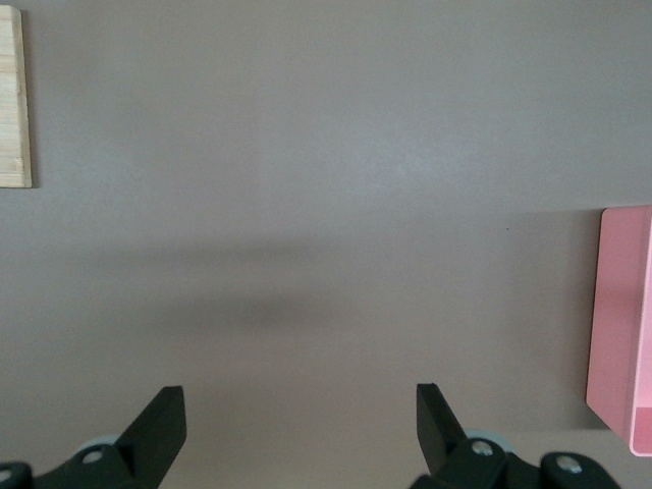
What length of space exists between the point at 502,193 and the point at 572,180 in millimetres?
99

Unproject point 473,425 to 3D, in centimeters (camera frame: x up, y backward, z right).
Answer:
(-27.3, -59.5, 22.0)

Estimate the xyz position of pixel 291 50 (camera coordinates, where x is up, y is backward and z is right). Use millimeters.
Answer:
(265, -532, -50)

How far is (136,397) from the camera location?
593 millimetres

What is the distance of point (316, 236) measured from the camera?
563mm

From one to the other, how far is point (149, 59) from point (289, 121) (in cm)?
20.9

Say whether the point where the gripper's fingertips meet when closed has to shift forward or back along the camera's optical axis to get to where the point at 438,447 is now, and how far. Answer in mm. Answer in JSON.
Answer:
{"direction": "back", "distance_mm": 45}

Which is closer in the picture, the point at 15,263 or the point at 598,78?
the point at 598,78

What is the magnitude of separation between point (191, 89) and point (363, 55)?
240 mm

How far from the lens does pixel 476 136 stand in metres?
0.544

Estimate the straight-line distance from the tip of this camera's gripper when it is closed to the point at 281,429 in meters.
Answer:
0.490

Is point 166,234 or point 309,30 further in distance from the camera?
point 166,234

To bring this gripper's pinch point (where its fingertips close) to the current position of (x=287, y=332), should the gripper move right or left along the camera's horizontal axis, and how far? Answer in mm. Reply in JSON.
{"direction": "left", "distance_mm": 49}

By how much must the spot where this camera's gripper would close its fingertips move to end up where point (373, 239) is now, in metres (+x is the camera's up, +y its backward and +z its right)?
(0.069, -0.399, 0.075)

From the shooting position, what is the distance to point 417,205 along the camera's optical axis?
556 millimetres

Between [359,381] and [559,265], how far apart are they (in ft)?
1.108

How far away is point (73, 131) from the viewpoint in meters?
0.547

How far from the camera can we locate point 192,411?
23.38 inches

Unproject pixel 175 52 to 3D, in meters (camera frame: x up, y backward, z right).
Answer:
(0.264, -0.533, -0.208)

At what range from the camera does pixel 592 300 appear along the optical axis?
571 millimetres

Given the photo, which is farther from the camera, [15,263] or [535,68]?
[15,263]

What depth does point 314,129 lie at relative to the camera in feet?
1.786

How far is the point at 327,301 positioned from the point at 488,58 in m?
0.402

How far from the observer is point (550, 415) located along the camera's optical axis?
1.943 ft

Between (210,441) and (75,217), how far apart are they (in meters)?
0.388
